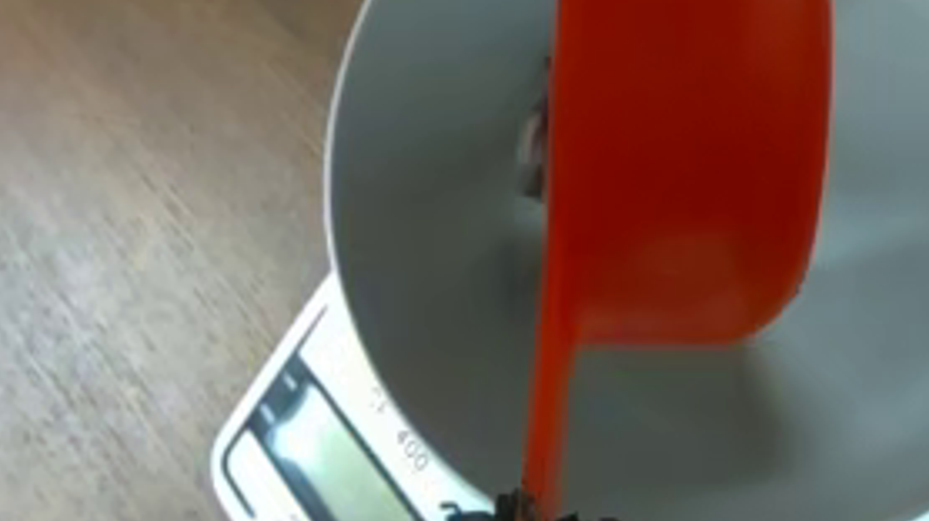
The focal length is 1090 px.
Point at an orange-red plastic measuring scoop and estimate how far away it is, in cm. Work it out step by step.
Location: (690, 25)
Opposite edges: (547, 184), (817, 203)
Size in pixels = √((817 − 547)² + (203 − 184)²) = 271 px
Real size ≈ 2.7 cm
Depth = focal length × real size / size in pixels = 1090 × 2.7 / 271 = 10.9 cm
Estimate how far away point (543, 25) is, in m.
0.203
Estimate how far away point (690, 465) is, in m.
0.177
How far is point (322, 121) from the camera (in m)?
0.293
